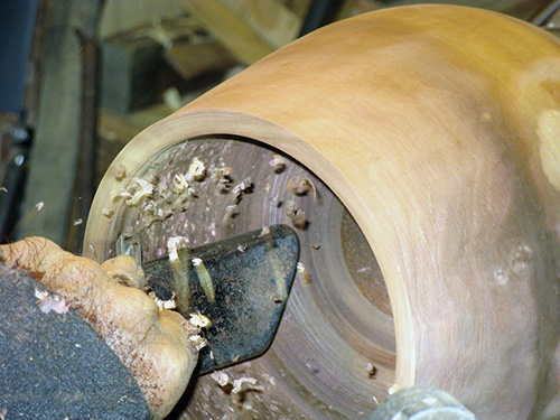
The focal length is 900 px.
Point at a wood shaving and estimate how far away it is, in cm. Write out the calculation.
Location: (204, 279)
Edge pixels: (195, 258), (213, 302)
Apparent size = √((213 - 195)² + (302 - 258)²) = 48 px
Physical size ≈ 2.6 cm
Distance from the camera = focal length × physical size / apparent size = 900 × 2.6 / 48 = 48.8 cm
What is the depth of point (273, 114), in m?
0.397
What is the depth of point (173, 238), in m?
0.518
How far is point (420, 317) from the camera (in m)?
0.377
